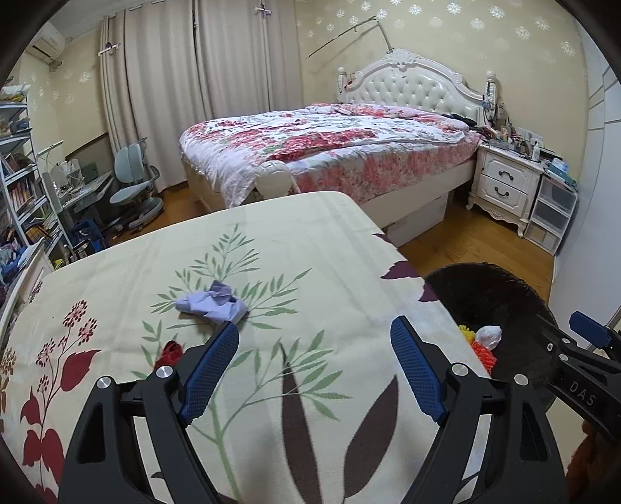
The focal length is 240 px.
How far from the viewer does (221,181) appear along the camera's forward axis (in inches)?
25.61

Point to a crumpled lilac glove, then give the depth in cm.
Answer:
(211,303), 19.3 cm

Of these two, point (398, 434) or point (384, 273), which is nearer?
point (398, 434)

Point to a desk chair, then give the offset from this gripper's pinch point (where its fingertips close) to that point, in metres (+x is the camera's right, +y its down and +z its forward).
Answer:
(132, 182), offset (-1.831, -0.838, 1.693)

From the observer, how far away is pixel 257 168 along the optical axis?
54.5 centimetres

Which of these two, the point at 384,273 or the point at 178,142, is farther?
the point at 178,142

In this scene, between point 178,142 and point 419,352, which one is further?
point 178,142

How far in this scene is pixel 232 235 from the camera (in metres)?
0.311

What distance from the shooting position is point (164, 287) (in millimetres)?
238

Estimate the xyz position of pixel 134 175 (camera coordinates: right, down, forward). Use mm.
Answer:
(-1780, -853, 1792)

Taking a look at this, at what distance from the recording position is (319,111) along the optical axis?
76.41 inches

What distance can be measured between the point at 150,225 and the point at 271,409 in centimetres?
229.9

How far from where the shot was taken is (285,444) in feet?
0.386

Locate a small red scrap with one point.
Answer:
(170,351)

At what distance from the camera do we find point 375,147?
2.542 ft

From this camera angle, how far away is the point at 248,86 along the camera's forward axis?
2274 mm

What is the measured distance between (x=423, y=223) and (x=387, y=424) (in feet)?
4.556

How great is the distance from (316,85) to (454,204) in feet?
8.371

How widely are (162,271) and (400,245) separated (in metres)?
1.241

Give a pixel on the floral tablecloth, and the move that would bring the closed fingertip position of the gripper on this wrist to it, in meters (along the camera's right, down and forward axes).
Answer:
(272, 248), offset (-0.047, -0.049, 0.151)

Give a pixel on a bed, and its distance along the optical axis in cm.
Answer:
[329, 147], 70.1 cm

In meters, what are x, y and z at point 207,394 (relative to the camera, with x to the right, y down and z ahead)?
(-0.040, 0.051, 0.074)
